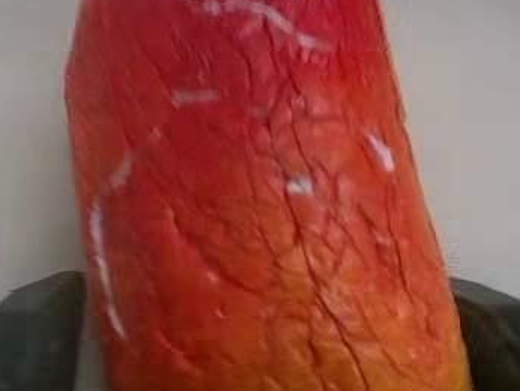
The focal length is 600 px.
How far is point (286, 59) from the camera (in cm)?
7.0
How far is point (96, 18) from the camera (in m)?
0.080
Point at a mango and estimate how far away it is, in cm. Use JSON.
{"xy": [271, 274], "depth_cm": 6.5}
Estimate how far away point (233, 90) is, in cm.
7.0
